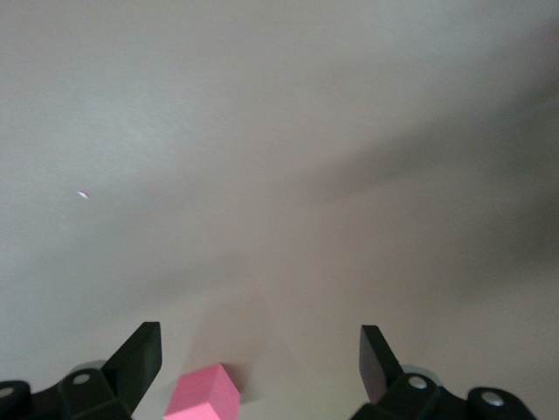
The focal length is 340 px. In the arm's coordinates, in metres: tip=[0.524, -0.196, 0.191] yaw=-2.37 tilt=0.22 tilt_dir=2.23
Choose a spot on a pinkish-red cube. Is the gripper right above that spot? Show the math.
Pinkish-red cube: at (205, 396)
Spot straight below the gripper: (276, 214)
Gap right in the image: about -0.081 m
Gap up in the image: about -0.196 m
Image right, in the arm's axes = (cos(yaw), sin(yaw)) = (cos(-2.37), sin(-2.37)) = (-0.717, -0.697)
Image up, in the arm's axes = (-sin(yaw), cos(yaw)) = (0.697, -0.717)
Move = gap right * image right + gap up * image up = -0.081 * (-0.717, -0.697) + (-0.196) * (0.697, -0.717) = (-0.079, 0.197) m
Target = tip + move = (0.524, -0.196) + (-0.079, 0.197) = (0.445, 0.001) m
Length of the move = sqrt((-0.079)^2 + 0.197^2) = 0.212 m
Lined up (within 0.02 m)? 0.212 >= 0.02, so no
